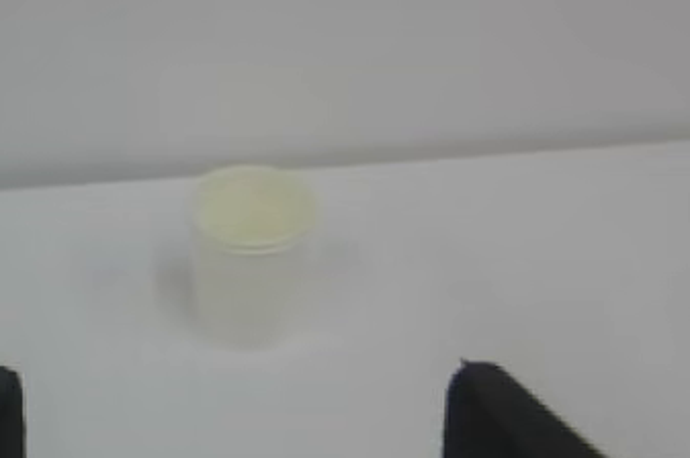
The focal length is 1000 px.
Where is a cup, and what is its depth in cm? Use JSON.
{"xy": [250, 213], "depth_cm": 56.1}
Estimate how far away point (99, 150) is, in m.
0.693
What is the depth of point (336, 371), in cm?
55.2
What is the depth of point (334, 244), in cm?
63.9
